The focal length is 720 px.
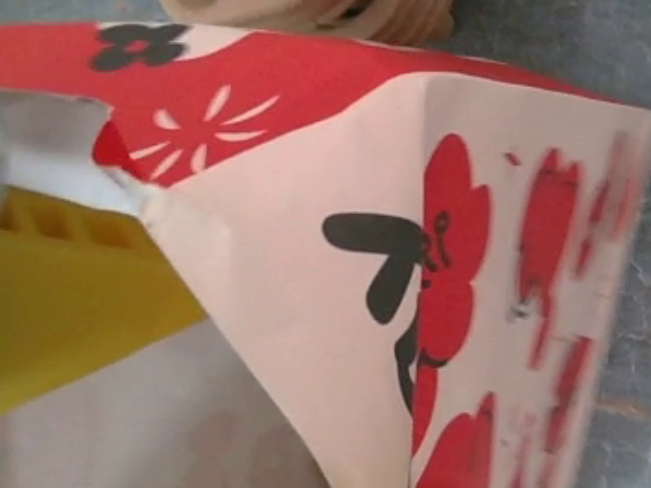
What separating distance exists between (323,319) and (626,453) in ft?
0.915

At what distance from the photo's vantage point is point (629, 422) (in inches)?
11.82

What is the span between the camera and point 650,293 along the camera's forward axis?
0.963 feet

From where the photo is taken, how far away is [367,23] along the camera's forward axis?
275 millimetres

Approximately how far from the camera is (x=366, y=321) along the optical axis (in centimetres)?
7.3

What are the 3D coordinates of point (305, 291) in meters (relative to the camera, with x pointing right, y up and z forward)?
(-0.002, -0.005, 0.072)

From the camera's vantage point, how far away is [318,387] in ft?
0.226

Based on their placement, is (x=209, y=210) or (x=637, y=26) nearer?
(x=209, y=210)

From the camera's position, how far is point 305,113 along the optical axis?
0.274 feet

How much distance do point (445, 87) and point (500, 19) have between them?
0.262m

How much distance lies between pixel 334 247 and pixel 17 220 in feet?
0.281

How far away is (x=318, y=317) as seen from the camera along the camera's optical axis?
71mm

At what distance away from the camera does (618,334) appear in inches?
11.88

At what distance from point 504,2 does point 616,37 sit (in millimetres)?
57

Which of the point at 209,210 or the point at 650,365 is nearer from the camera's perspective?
the point at 209,210

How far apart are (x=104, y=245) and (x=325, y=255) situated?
0.087m

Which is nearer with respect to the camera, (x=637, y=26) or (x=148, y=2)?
(x=637, y=26)

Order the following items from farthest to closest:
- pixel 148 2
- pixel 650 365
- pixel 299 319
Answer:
pixel 148 2, pixel 650 365, pixel 299 319

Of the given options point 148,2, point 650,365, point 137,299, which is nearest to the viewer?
point 137,299

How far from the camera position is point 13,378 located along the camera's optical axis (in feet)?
0.510

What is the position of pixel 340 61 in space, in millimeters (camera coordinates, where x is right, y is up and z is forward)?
(2, 23, 94)

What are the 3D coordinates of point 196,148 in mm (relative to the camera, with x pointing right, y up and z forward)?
(-13, 10, 78)

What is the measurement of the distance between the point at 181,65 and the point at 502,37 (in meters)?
0.270
